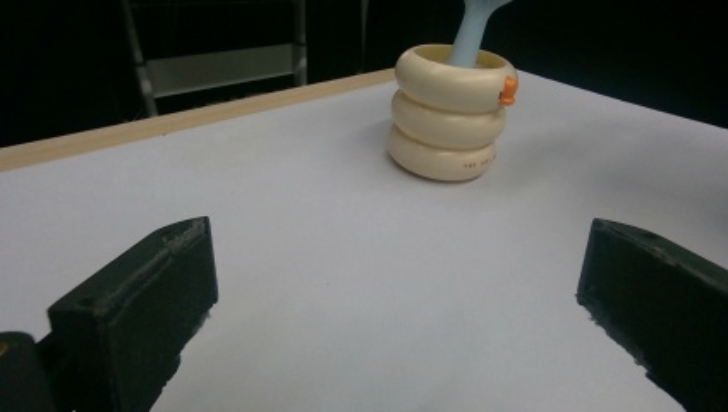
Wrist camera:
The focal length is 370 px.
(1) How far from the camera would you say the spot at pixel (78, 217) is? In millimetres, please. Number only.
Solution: 252
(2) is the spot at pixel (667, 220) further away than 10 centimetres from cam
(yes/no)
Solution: Yes
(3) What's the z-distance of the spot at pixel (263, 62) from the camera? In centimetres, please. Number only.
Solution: 177.7
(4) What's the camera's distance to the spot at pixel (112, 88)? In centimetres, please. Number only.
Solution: 122.4
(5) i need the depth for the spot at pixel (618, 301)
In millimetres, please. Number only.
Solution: 76
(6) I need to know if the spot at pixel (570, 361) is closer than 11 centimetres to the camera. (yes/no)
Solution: No
